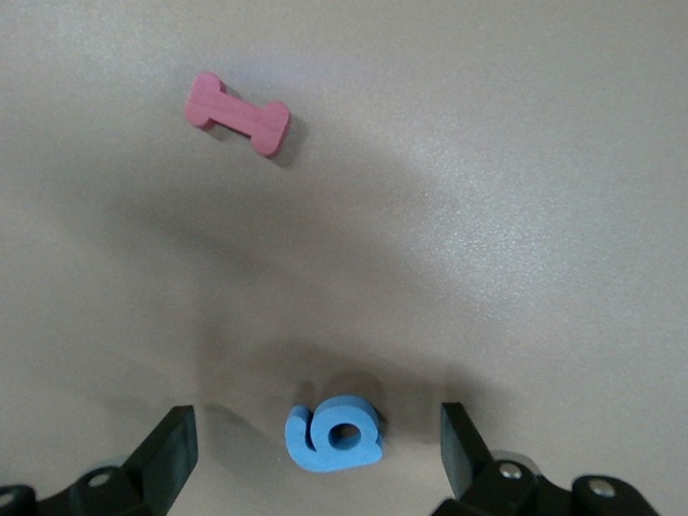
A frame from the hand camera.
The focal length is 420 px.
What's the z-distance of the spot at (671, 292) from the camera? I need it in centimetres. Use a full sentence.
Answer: In this image, the depth of the spot at (671, 292) is roughly 14.0 cm.
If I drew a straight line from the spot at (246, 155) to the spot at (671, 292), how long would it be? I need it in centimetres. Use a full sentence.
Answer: The spot at (671, 292) lies at a distance from the spot at (246, 155) of about 15.1 cm.
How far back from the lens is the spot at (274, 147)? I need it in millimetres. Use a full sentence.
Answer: The spot at (274, 147) is at a depth of 132 mm.
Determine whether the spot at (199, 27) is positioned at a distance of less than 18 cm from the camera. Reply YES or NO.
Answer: YES.
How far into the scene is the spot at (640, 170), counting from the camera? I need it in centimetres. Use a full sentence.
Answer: The spot at (640, 170) is at a depth of 13.5 cm.
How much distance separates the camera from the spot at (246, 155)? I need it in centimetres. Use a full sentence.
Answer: The spot at (246, 155) lies at roughly 13.9 cm from the camera.
